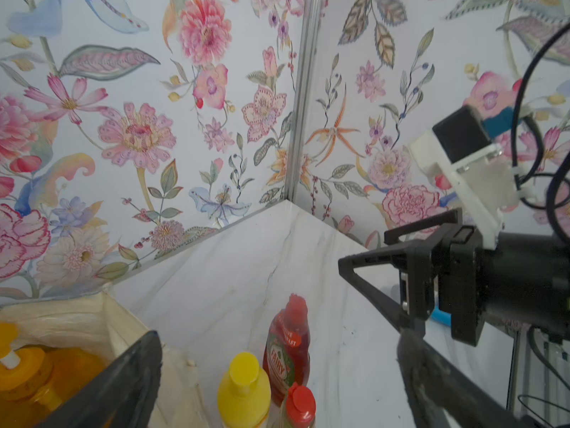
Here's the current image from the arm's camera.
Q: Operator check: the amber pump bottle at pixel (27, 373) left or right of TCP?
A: left
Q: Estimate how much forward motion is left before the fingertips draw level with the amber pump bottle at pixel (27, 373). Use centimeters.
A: around 6 centimeters
